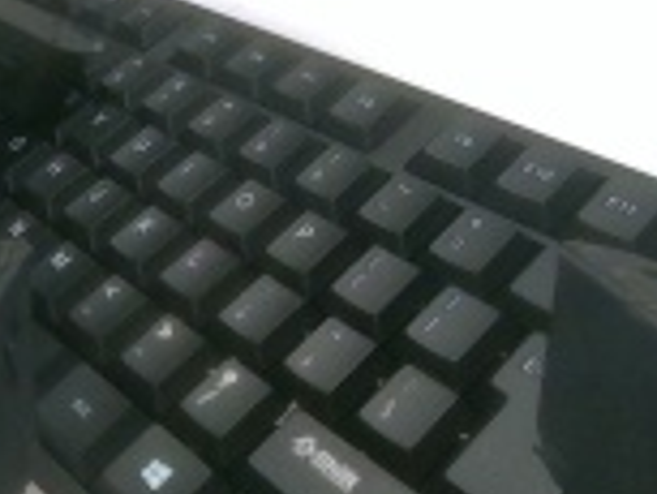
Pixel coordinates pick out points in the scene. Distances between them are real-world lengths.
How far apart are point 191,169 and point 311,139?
29 mm

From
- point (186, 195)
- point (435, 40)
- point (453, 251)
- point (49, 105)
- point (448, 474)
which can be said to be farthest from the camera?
point (435, 40)

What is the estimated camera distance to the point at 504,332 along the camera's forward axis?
0.176 metres

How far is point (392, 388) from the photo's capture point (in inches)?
6.69

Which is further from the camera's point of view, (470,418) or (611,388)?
(470,418)

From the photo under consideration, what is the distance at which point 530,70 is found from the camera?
26.0 cm

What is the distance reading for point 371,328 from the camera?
183 mm

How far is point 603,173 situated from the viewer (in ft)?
0.649

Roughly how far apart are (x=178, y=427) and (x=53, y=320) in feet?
0.143

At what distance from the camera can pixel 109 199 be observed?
219mm

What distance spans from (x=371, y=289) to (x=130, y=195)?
0.067 metres

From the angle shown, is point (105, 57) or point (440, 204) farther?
point (105, 57)

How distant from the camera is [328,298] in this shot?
19.0 centimetres

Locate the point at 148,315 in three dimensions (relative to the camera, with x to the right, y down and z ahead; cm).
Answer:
(-3.8, 1.5, 19.5)

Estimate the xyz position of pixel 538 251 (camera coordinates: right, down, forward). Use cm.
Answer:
(4.0, 0.1, 18.8)

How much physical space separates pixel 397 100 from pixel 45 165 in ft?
0.294

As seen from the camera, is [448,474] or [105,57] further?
[105,57]

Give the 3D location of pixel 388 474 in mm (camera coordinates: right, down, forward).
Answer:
(10, 38, 160)

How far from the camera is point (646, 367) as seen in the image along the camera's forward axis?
8.6 centimetres

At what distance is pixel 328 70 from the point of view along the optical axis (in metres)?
0.236

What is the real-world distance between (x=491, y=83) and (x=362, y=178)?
69 millimetres

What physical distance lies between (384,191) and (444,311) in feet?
0.118

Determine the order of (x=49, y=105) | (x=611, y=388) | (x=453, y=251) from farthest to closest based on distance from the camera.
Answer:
(x=49, y=105), (x=453, y=251), (x=611, y=388)
